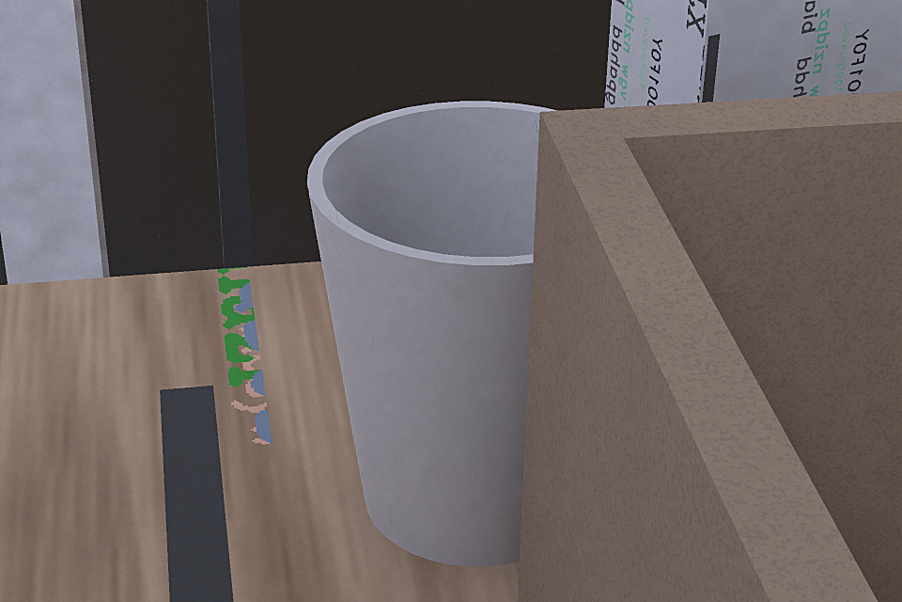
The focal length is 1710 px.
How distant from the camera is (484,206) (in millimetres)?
379

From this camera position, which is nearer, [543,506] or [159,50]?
[543,506]

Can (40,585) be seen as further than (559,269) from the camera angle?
Yes

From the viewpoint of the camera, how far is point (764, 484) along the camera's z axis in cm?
19.5

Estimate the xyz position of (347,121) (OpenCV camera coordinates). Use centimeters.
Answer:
(-14.6, -25.2, 241.2)

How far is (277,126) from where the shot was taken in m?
2.396

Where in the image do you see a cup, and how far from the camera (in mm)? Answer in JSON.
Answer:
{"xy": [434, 316], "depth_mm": 322}

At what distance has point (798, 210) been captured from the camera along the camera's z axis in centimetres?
28.2

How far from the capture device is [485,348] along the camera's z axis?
326 millimetres

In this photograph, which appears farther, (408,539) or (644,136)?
(408,539)

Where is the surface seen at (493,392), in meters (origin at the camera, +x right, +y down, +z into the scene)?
(0.008, 0.018, 0.333)

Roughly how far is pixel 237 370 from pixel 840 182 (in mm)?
190

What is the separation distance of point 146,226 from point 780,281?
1.915 metres

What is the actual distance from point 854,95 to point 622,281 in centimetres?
7.5

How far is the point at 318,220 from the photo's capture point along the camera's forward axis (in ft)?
1.093

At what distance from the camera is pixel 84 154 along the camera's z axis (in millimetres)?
1722

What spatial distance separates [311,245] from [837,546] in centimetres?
194.3

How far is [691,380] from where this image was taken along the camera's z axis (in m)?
0.213
